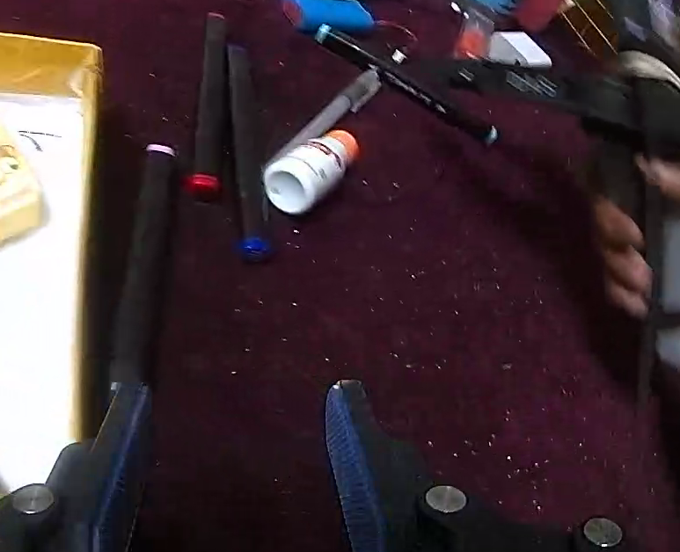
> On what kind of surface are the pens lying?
A dark maroon, speckled surface
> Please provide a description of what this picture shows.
A two-fingered gripper is positioned over a dark surface with several pens, a small white bottle with an orange cap and a yellow-edged tray or box, while a person's hand is visible at the right.
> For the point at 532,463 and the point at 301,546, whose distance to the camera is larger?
The point at 532,463
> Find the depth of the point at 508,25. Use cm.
Approx. 51.7 centimeters
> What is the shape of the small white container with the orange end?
The container is roughly cylindrical.
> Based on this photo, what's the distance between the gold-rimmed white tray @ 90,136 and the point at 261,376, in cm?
Approx. 11.7 centimeters
